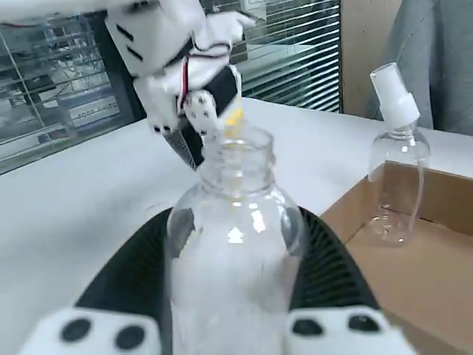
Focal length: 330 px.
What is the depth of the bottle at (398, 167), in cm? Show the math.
Real size ≈ 13.8 cm
Opposite edges: (397, 246), (401, 75)
Size in the image = √((401 − 397)² + (246 − 75)²) = 171 px
Depth = focal length × real size / size in the image = 330 × 13.8 / 171 = 26.6 cm
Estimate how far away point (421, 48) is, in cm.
43.7
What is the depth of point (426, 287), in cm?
24.7
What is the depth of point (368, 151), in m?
0.452
